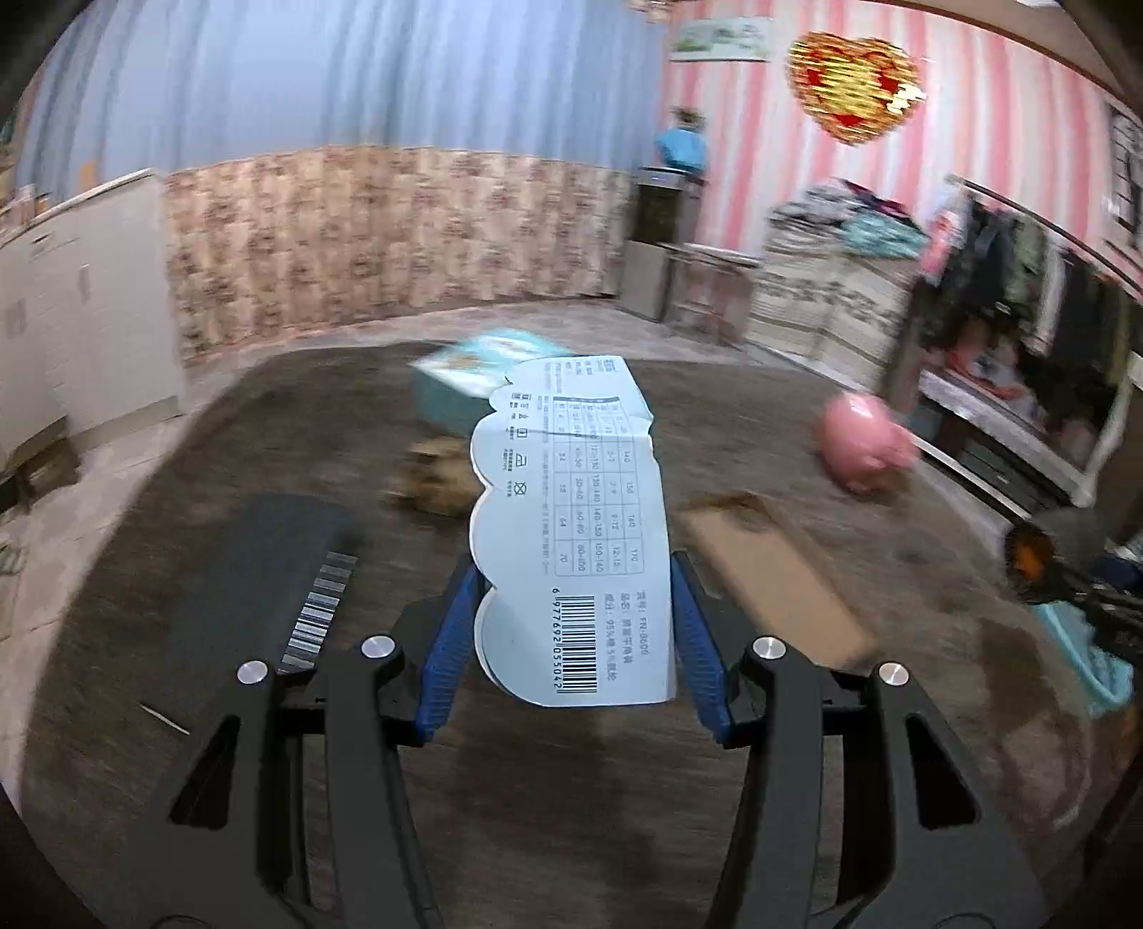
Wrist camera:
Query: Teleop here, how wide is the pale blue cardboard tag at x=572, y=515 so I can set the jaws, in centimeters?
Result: 5.2 centimeters
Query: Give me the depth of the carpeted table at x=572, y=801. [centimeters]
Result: 12.5 centimeters
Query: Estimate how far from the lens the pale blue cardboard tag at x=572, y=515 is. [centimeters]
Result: 11.2 centimeters
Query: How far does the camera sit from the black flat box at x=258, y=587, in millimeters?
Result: 167 millimeters
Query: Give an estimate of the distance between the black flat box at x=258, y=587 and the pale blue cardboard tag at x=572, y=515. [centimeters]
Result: 16.8 centimeters
